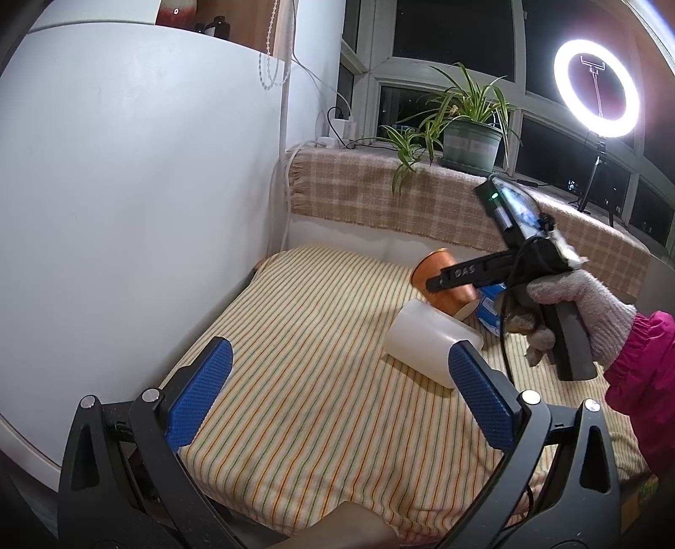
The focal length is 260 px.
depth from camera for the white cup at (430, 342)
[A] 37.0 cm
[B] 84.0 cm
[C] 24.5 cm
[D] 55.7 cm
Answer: [C] 24.5 cm
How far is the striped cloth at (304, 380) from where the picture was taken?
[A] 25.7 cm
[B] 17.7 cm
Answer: [A] 25.7 cm
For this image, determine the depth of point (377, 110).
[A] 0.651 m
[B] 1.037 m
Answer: [B] 1.037 m
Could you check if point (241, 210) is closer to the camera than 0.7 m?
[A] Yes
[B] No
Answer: [A] Yes
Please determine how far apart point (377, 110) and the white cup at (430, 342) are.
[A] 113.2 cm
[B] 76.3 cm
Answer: [A] 113.2 cm
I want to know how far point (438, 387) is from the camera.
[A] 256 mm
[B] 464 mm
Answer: [A] 256 mm
